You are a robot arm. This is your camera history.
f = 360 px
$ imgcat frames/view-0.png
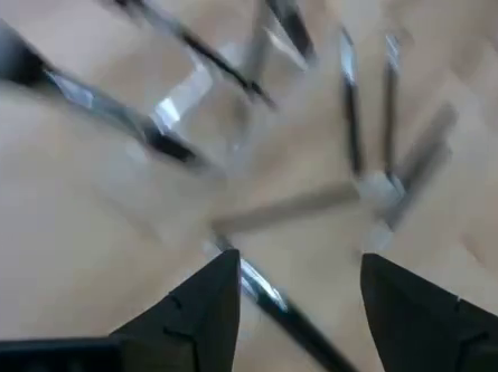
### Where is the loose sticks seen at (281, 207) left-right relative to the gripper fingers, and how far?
left: 0.005 m

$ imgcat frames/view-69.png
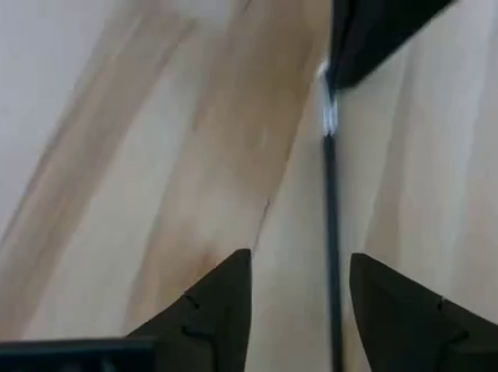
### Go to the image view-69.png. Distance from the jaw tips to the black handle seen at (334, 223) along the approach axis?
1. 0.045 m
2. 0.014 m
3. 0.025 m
1

